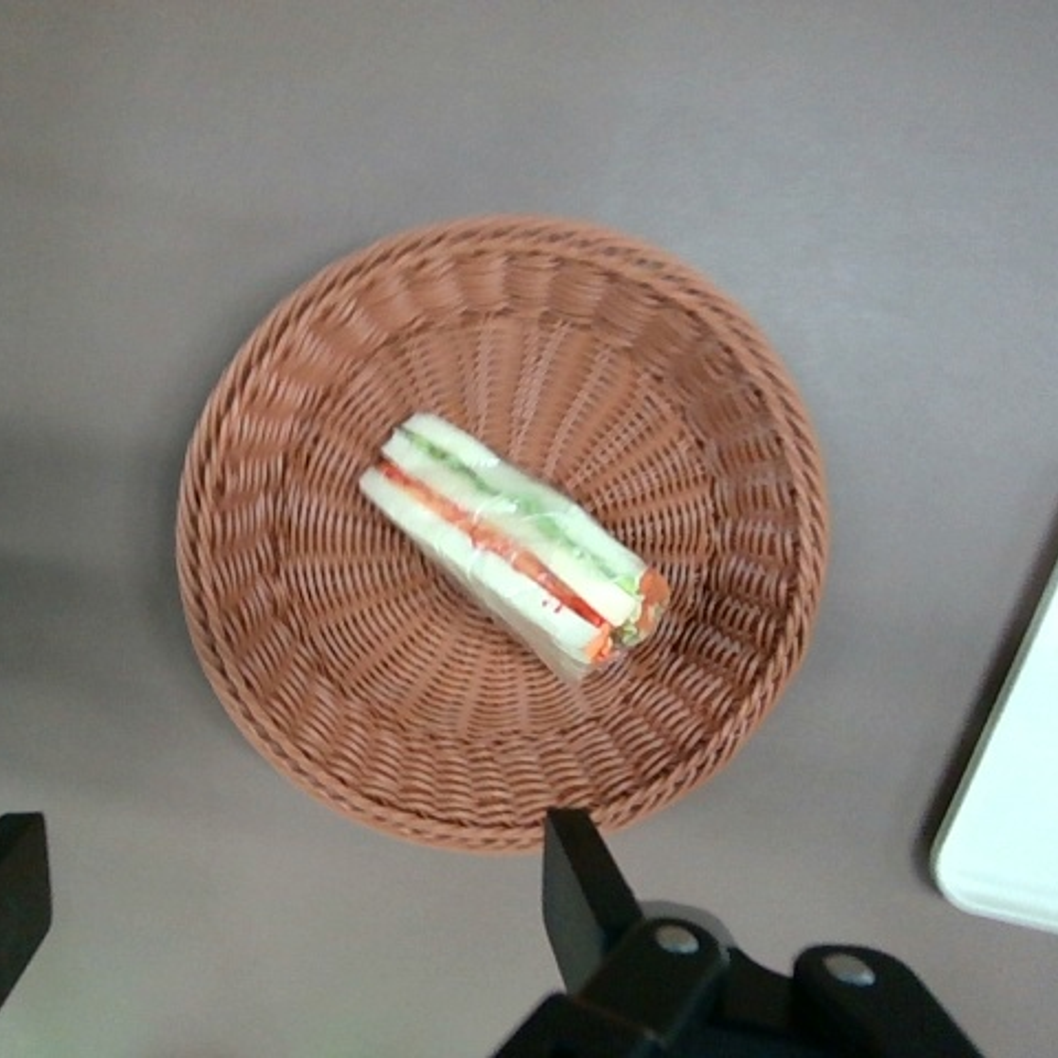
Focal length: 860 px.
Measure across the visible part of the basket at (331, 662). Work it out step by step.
Real span ≈ 28.9 cm
Edge pixels: (182, 588), (823, 481)
Apparent span = sqrt((823 - 182)^2 + (588 - 481)^2) = 650 px
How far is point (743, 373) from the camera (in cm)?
36.8
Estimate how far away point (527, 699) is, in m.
0.44
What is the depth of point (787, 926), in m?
0.49
